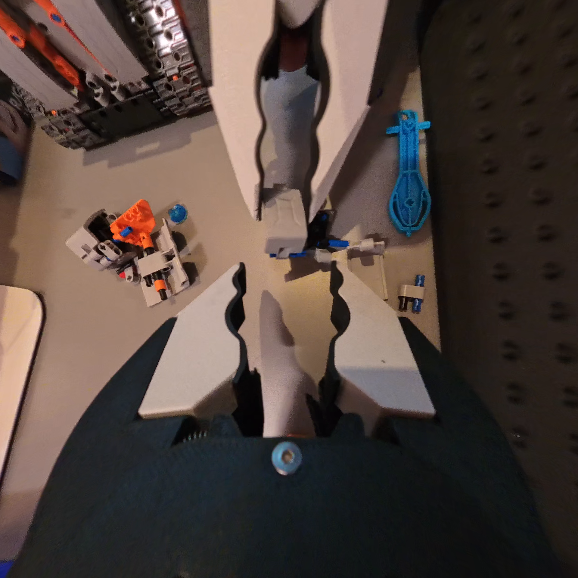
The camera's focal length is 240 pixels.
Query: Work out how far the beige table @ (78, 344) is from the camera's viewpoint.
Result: about 21.7 centimetres
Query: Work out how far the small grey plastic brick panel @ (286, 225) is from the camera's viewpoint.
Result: about 14.2 centimetres
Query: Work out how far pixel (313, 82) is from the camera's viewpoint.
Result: about 20.5 centimetres
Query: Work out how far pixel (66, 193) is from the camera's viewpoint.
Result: about 24.7 centimetres
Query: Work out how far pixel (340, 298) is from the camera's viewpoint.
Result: about 10.1 centimetres
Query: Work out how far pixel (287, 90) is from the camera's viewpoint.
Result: about 20.9 centimetres
